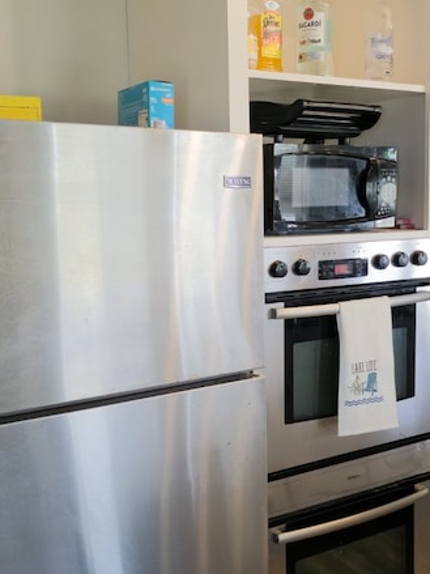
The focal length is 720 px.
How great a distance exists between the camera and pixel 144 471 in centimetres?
150

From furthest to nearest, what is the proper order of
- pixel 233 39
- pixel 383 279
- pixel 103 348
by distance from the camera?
pixel 383 279 → pixel 233 39 → pixel 103 348

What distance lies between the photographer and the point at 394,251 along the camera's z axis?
2.02 metres

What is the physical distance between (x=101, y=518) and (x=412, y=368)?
1.05 metres

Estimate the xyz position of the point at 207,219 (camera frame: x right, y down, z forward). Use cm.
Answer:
(-2, -15, 155)

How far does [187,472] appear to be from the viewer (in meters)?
1.56

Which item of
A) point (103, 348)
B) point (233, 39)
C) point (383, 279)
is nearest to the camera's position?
point (103, 348)

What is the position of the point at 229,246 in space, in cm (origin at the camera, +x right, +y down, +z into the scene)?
(3, -9, 159)

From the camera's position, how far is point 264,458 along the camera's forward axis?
1.68 metres

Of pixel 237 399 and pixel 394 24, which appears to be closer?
pixel 237 399

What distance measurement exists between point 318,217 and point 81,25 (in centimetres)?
88

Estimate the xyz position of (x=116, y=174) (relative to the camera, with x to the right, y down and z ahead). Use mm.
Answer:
(-190, -221, 1426)

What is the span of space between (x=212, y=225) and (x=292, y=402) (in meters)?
0.59

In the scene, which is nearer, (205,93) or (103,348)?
(103,348)

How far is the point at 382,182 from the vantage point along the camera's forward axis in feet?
6.55

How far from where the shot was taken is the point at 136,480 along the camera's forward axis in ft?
4.90

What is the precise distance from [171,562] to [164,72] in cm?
126

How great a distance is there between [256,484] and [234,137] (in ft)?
2.60

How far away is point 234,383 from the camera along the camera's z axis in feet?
5.31

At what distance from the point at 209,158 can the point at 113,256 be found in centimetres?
30

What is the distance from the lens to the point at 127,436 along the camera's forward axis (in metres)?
1.48

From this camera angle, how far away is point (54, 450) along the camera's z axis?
140 centimetres

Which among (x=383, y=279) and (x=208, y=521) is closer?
(x=208, y=521)
